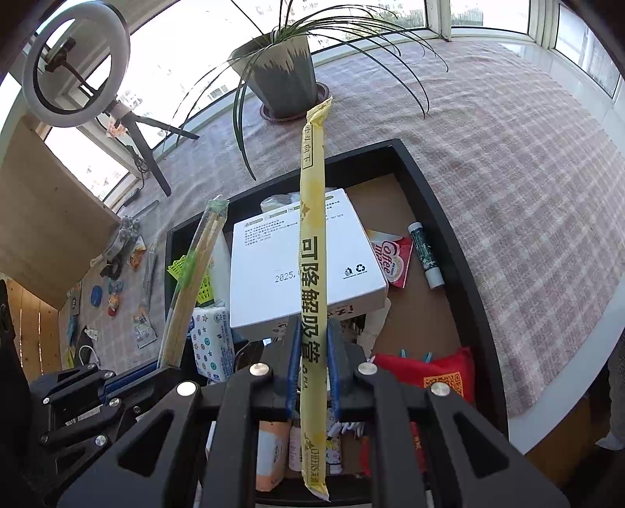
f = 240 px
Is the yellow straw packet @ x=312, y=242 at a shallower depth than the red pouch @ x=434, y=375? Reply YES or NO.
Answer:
YES.
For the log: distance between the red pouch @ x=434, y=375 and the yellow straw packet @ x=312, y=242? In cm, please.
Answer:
About 13.8 cm.
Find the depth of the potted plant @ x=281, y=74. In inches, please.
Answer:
Looks like 10.8 in.
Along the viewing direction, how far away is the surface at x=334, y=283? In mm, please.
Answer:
It's roughly 175 mm from the lens.
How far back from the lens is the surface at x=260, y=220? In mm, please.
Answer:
236 mm or so.
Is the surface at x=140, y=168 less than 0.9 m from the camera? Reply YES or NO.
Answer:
YES.
